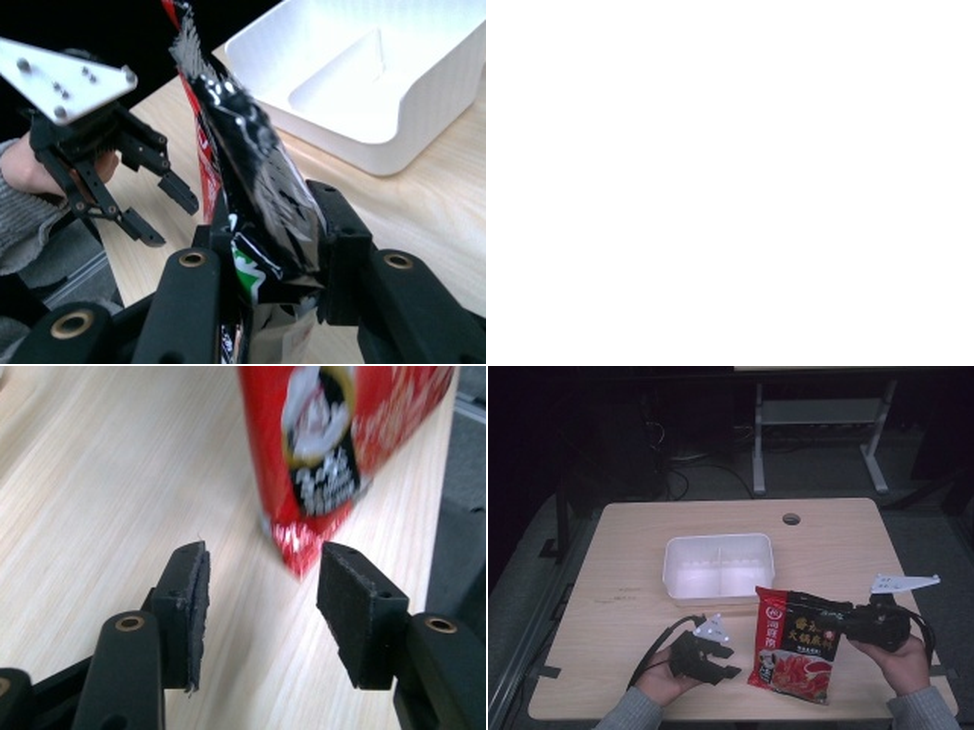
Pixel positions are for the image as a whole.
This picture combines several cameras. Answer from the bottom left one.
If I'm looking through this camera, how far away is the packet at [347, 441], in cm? 14.0 cm
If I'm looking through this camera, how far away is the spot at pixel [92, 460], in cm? 16.4 cm
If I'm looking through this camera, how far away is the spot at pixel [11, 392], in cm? 16.9 cm
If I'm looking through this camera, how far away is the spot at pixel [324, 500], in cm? 14.9 cm
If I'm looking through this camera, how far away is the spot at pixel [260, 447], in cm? 12.2 cm
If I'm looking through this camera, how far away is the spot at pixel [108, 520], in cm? 15.5 cm
